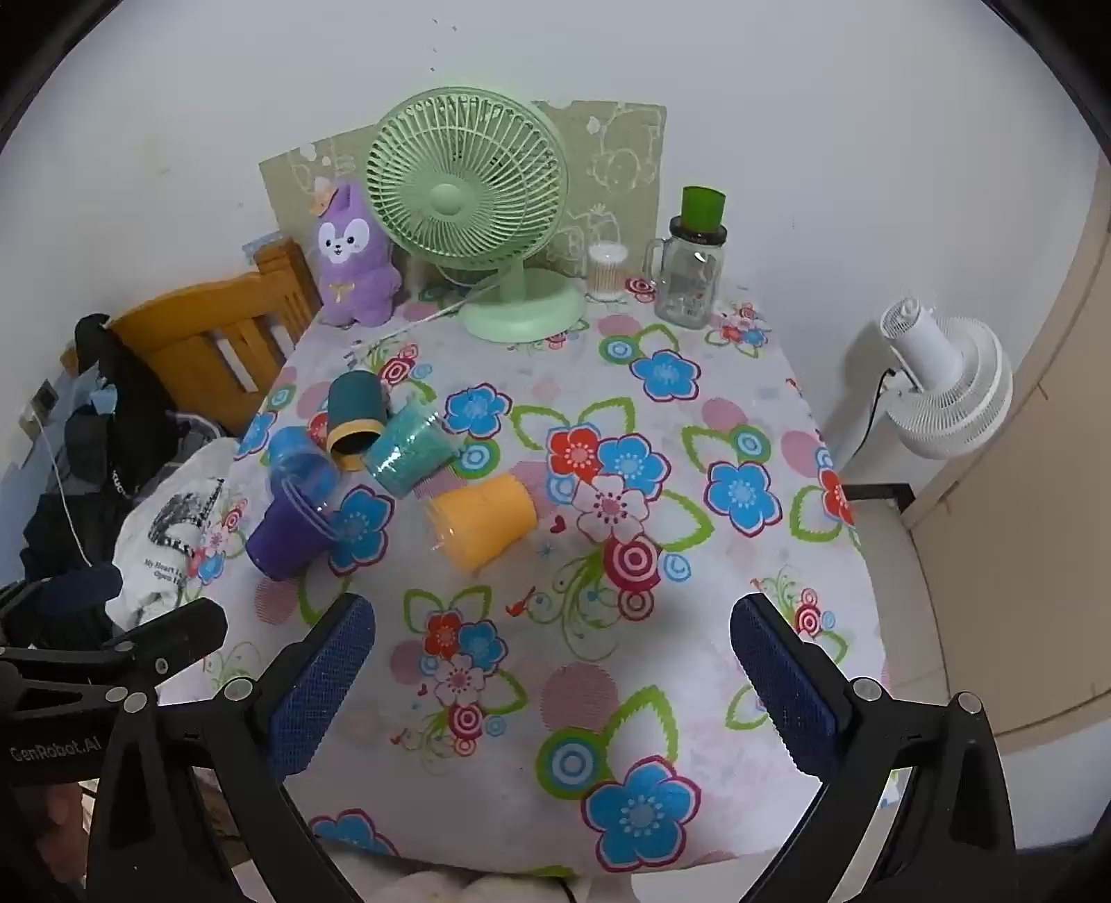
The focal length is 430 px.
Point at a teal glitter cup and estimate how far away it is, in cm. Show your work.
Pixel: (414, 443)
Edges: (386, 425), (433, 472)
Size in pixels = √((433 − 386)² + (472 − 425)²) = 66 px
True size ≈ 6.1 cm
Distance = focal length × true size / size in pixels = 430 × 6.1 / 66 = 39.7 cm
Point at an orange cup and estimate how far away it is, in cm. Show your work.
Pixel: (480, 519)
Edges: (470, 484), (495, 556)
Size in pixels = √((495 − 470)² + (556 − 484)²) = 76 px
True size ≈ 5.9 cm
Distance = focal length × true size / size in pixels = 430 × 5.9 / 76 = 33.4 cm
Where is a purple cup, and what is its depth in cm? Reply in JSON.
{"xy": [291, 534], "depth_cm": 31.6}
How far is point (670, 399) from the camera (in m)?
0.458
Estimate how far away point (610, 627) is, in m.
0.319
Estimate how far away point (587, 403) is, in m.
0.458
